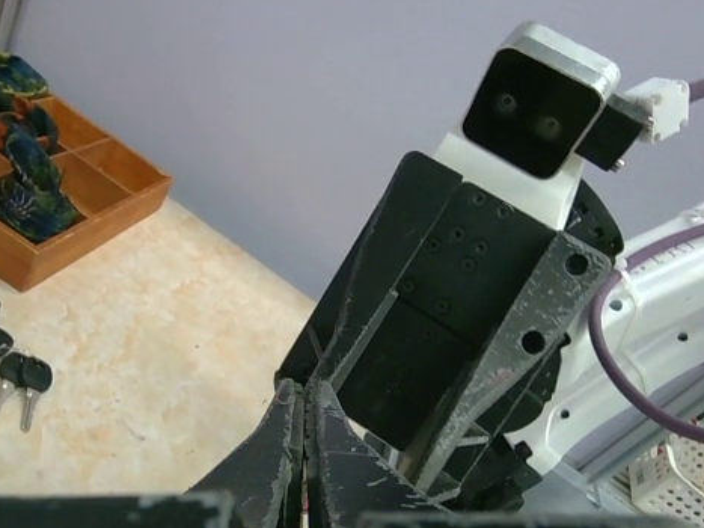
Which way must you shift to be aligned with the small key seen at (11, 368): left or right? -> left
